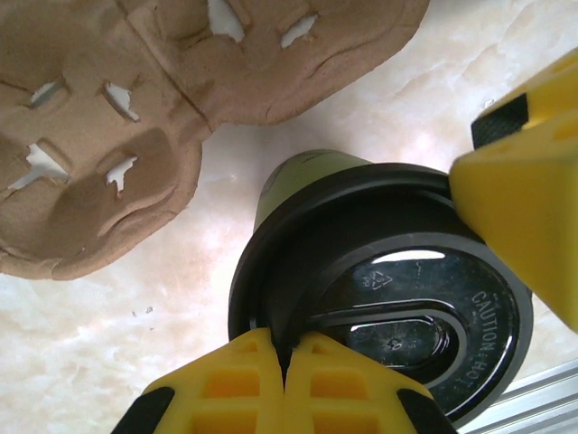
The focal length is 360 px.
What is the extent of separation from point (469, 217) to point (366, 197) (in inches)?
0.94

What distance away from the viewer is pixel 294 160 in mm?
178

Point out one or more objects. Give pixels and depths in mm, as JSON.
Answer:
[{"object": "black lid", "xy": [398, 298], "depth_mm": 89}, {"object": "brown pulp cup carrier", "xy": [99, 135], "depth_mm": 174}]

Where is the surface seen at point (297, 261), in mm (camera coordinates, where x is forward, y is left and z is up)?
(84, -3, -10)

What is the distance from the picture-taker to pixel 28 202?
163 mm

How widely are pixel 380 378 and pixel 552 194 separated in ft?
0.142

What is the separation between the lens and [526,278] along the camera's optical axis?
68 mm

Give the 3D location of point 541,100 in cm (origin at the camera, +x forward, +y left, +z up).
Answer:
(9.5, -7.0, 3.2)

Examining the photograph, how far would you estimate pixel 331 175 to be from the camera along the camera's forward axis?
0.089 m

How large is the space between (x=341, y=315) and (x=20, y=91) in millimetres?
170

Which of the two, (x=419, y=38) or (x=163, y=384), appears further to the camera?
(x=419, y=38)

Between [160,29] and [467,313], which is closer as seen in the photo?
[467,313]

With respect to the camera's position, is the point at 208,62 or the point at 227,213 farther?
the point at 227,213

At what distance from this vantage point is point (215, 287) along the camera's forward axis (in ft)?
0.708

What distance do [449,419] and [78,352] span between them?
0.216 metres

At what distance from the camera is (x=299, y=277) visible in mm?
81

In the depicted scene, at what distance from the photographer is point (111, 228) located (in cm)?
15.1

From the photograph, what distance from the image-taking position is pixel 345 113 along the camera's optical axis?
185 millimetres
